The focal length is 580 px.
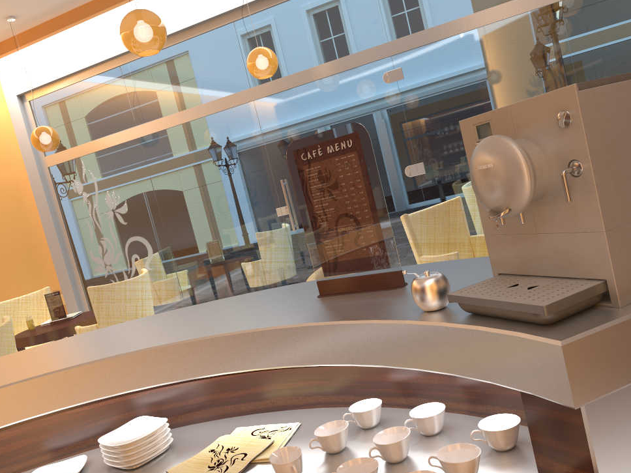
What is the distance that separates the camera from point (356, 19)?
603 cm

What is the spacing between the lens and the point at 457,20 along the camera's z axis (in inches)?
223

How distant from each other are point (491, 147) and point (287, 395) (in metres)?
0.92

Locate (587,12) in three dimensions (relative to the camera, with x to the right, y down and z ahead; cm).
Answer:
(249, -205, 528)

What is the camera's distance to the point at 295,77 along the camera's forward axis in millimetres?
6352

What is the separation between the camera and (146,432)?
1.45 metres

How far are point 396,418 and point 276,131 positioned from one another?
18.0 ft

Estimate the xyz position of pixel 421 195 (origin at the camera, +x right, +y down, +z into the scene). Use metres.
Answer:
(1.12, -0.43, 6.09)

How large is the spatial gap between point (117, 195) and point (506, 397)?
7.00m

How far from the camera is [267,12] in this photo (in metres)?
6.35

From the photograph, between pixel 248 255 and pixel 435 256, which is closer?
pixel 435 256

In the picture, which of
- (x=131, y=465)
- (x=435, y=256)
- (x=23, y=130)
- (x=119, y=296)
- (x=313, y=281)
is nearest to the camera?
(x=131, y=465)

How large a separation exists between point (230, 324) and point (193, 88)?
5.83m

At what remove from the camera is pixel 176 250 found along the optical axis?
7284 mm

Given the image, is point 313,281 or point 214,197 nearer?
point 313,281

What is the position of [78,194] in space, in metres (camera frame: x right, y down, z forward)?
(-3.14, -0.56, 7.68)

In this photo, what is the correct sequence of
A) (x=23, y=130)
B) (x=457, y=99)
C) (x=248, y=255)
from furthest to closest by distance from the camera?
(x=23, y=130) > (x=248, y=255) > (x=457, y=99)

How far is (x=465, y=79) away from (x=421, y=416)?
5.06 metres

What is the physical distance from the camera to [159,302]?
752 centimetres

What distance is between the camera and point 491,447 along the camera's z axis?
3.63 ft

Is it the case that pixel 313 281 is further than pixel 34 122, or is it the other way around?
pixel 34 122

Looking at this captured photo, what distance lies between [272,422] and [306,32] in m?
5.44

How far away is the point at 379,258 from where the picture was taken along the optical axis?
143 centimetres
